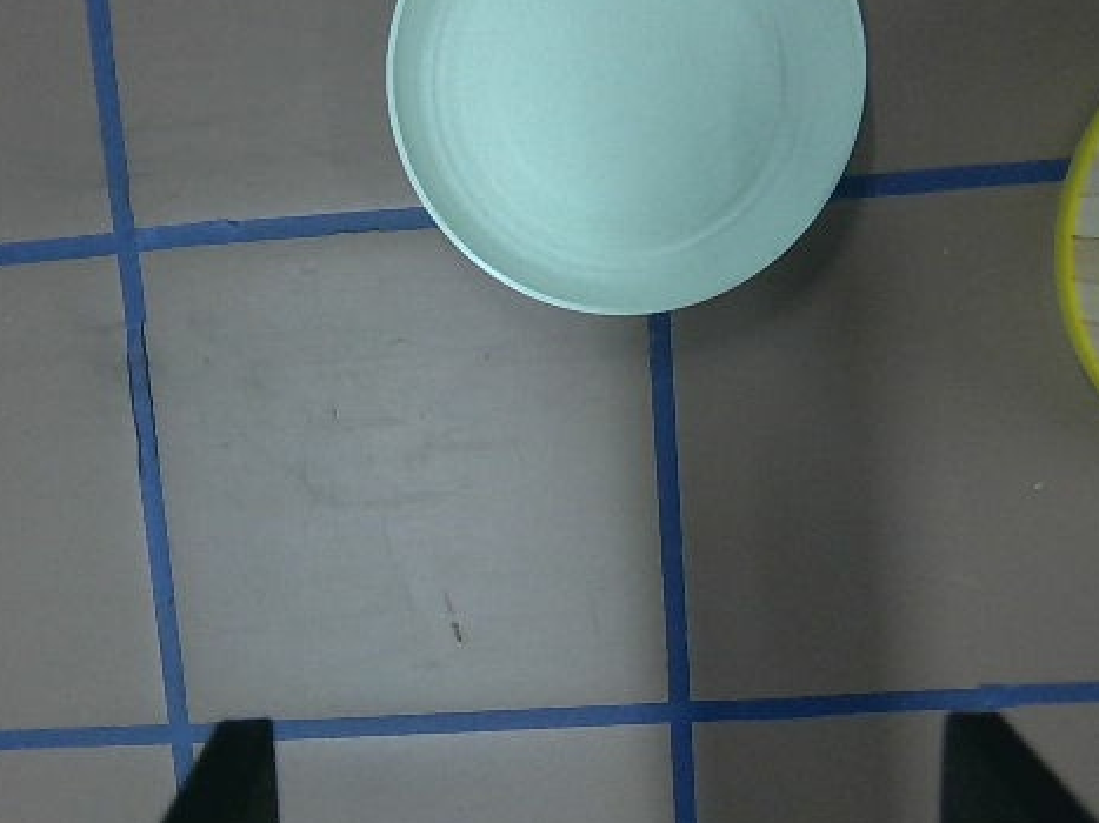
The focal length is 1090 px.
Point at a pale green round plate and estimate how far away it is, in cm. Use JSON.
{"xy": [624, 67], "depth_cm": 47.6}
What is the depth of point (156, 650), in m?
0.52
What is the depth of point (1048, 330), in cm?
48.2
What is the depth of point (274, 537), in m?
0.51
